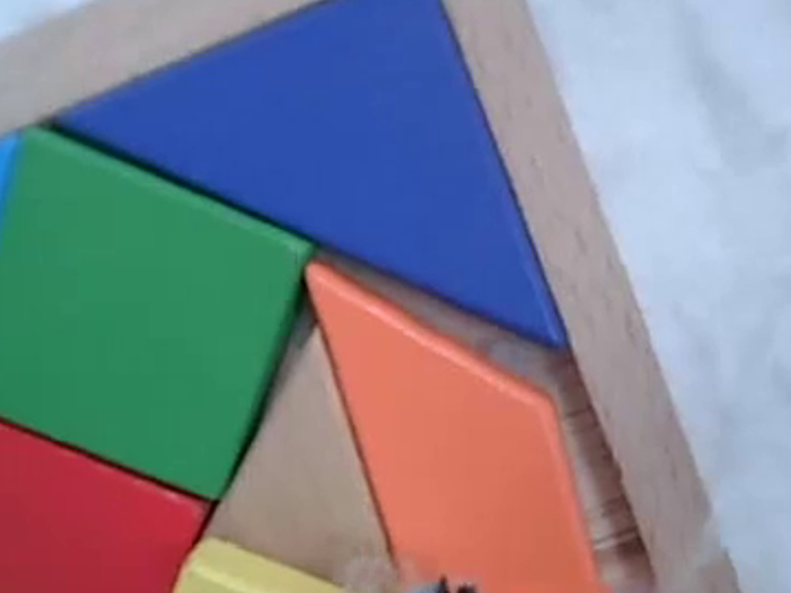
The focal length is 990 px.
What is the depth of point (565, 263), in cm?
12.8
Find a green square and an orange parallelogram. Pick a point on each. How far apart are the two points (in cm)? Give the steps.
Green square: at (137, 309), depth ≈ 12.4 cm
Orange parallelogram: at (468, 475), depth ≈ 13.0 cm
Difference across the image ≈ 4.6 cm
Depth difference = 13.0 - 12.4 = 0.6 cm
Total distance = √(difference across the image² + depth difference²) = √(4.6² + 0.6²) = 4.6 cm
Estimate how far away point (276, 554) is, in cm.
13.3
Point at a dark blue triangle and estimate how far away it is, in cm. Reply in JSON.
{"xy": [344, 133], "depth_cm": 12.2}
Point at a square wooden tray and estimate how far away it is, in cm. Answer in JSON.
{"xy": [653, 466], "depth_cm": 13.3}
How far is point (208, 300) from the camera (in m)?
0.12
